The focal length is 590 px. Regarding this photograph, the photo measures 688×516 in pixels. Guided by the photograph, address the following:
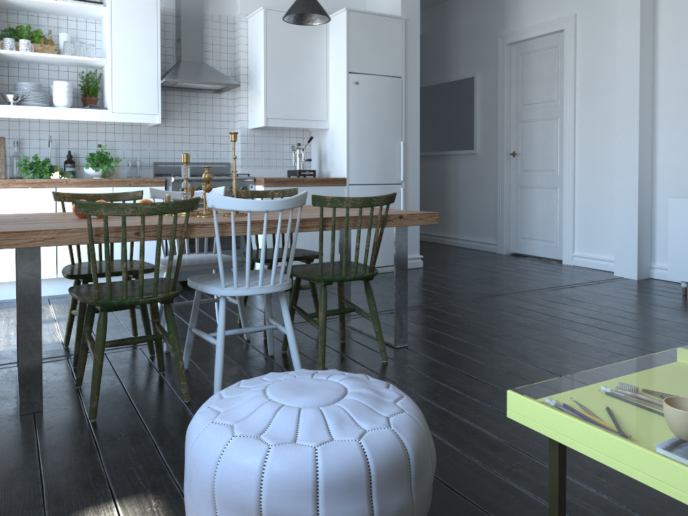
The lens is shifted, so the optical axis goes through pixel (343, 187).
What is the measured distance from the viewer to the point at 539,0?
6199 mm

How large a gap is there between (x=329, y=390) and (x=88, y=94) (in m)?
4.18

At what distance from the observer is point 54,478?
1786mm

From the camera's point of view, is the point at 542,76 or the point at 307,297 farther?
the point at 542,76

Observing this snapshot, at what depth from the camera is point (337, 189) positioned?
17.1 ft

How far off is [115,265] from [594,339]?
2609 millimetres

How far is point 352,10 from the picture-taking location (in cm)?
522

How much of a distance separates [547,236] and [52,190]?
4694 mm

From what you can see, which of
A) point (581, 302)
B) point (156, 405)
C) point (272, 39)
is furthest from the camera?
point (272, 39)

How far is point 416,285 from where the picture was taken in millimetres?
4844

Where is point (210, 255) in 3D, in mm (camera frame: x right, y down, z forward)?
(-777, 397, 3446)

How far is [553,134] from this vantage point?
241 inches

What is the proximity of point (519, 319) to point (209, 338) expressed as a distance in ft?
6.71

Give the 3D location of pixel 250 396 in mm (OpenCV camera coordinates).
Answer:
(-226, 509, 1440)

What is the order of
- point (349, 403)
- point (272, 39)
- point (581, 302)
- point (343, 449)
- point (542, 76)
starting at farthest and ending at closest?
point (542, 76), point (272, 39), point (581, 302), point (349, 403), point (343, 449)

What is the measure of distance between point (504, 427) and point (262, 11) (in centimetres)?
409

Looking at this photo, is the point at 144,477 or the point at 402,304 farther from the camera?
the point at 402,304

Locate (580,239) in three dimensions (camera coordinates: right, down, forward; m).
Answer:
(2.31, 0.51, 5.80)

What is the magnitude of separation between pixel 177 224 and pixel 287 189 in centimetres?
148

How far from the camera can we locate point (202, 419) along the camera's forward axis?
1.39 metres

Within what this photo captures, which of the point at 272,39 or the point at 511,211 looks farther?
the point at 511,211

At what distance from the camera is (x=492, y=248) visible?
6808 mm

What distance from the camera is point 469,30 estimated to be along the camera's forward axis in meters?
7.13
